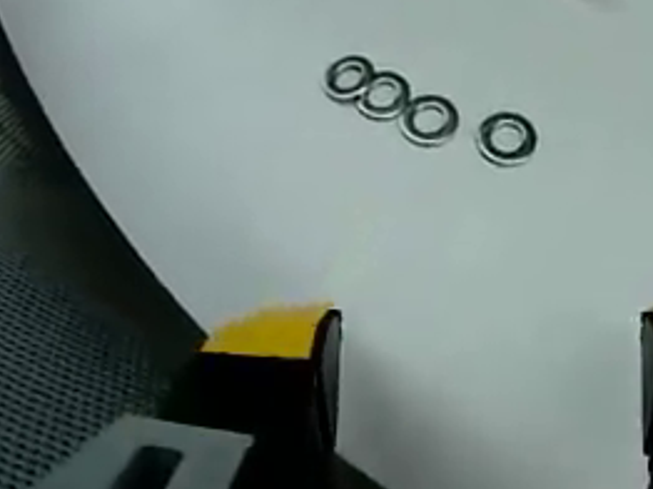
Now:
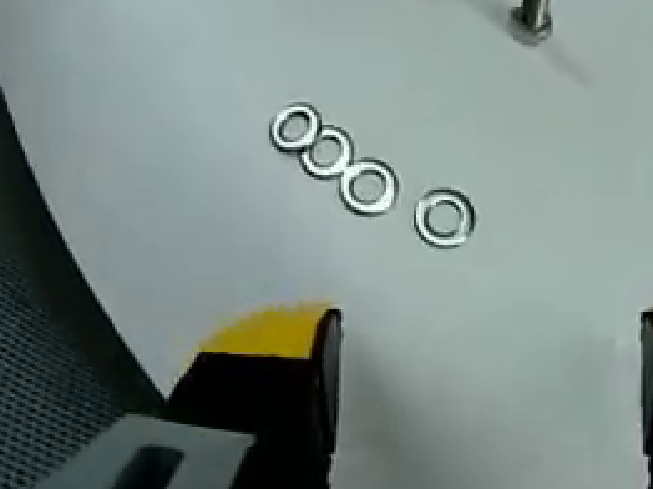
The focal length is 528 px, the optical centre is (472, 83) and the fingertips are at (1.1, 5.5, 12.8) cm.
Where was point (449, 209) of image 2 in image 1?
[510, 132]
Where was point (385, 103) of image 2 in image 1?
[432, 47]
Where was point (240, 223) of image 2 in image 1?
[302, 171]
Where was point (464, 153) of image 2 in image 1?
[517, 83]
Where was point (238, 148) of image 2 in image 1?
[291, 104]
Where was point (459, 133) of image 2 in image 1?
[509, 66]
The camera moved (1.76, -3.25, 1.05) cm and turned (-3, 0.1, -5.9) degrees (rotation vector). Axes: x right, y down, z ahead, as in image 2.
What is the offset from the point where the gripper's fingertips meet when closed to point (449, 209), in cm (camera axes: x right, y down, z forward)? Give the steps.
In image 1: (510, 132)
Lens distortion: small
Without the rotation = (510, 132) rotated by (3, -0.1, 5.9) degrees = (505, 108)
Parallax in y = 108 - 209 = -101 px
Pixels from centre = 108 - 83 = 25 px
Depth = (focal length × move down - pixels from centre × move ahead) / parallax = (528 × (-3.25) - 25 × 1.05) / (-101) = (-1716 - 26.25) / (-101) = -1742.25 / (-101) = 17.2 cm
Right of the camera = (x - centre x) × depth / focal length = (449 - 472) × 17.2 / 528 = -0.7 cm
Down from the camera = (y - centre y) × depth / focal length = (209 - 83) × 17.2 / 528 = 4.1 cm
Offset = (right, down, depth) - fingertips = (-0.7, 4.1, 17.2) - (1.1, 5.5, 12.8) = (-1.8, -1.4, 4.4) cm
If I closed now, would that point be between the fingertips? no
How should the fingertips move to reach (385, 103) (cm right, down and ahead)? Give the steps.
In image 1: (432, 47)
Lens distortion: small
Without the rotation = (432, 47) rotated by (3, -0.1, 5.9) degrees = (436, 15)
Parallax in y = 15 - 103 = -88 px
Pixels from centre = 15 - 83 = -68 px
Depth = (focal length × move down - pixels from centre × move ahead) / parallax = (528 × (-3.25) - (-68) × 1.05) / (-88) = (-1716 - (-71.4)) / (-88) = -1644.6 / (-88) = 18.7 cm
Right of the camera = (x - centre x) × depth / focal length = (385 - 472) × 18.7 / 528 = -3.1 cm
Down from the camera = (y - centre y) × depth / focal length = (103 - 83) × 18.7 / 528 = 0.7 cm
Offset = (right, down, depth) - fingertips = (-3.1, 0.7, 18.7) - (1.1, 5.5, 12.8) = (-4.2, -4.8, 5.9) cm
If I closed now, would that point be between the fingertips? no
